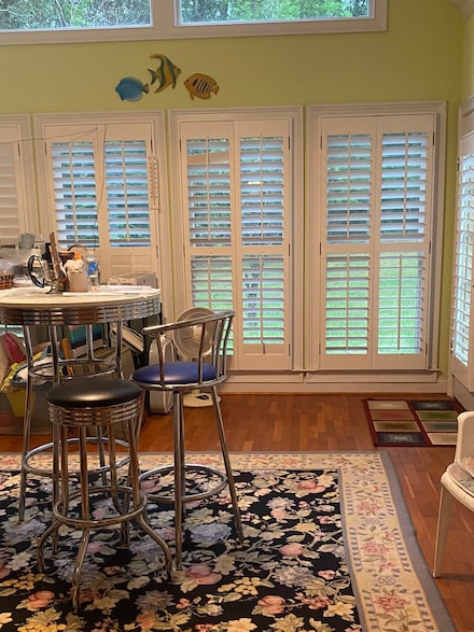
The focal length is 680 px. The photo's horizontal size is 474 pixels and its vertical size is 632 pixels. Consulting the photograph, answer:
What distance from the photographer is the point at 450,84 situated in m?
4.86

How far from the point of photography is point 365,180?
4.94 m

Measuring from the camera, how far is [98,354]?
4184 mm

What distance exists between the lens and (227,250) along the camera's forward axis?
5085 mm

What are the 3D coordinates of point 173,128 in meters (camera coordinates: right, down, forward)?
(-0.45, -1.34, 5.04)

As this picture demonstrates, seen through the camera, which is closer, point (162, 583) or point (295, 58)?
point (162, 583)

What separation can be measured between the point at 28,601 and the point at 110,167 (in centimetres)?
346

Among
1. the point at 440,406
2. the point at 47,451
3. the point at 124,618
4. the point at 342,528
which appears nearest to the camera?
the point at 124,618

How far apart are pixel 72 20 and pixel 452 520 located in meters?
4.25

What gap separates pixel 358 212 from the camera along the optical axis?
4.97 metres

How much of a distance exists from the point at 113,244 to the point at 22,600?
3.20 metres

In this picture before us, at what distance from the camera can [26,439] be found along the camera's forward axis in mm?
2961

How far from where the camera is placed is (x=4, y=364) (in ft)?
14.2

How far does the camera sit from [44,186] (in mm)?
5172

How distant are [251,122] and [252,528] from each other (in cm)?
310

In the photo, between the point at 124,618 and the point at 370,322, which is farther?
the point at 370,322

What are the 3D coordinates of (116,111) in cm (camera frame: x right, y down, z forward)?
(-86, -147, 506)

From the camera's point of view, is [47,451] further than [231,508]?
Yes

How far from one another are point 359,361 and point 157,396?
1.54 meters

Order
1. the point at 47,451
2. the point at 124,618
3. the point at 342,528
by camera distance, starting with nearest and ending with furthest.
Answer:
the point at 124,618 → the point at 342,528 → the point at 47,451

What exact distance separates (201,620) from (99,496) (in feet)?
3.78

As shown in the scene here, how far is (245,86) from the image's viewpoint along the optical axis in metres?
4.97

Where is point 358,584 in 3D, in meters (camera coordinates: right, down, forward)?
(0.44, 0.97, 2.41)
